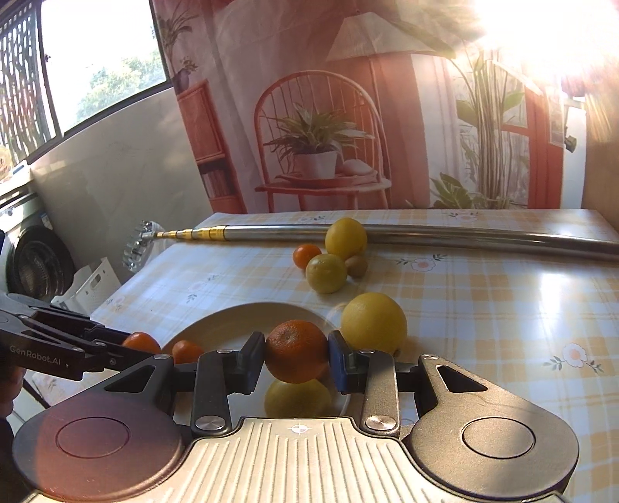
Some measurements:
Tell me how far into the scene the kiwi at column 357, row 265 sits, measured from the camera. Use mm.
343 millimeters
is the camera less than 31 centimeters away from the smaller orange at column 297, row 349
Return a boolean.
True
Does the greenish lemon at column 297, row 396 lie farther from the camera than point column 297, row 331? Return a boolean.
True
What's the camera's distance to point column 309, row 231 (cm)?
44.4 centimeters
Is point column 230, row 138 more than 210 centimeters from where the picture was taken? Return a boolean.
False
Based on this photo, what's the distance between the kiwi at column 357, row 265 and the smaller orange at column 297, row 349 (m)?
0.230 meters
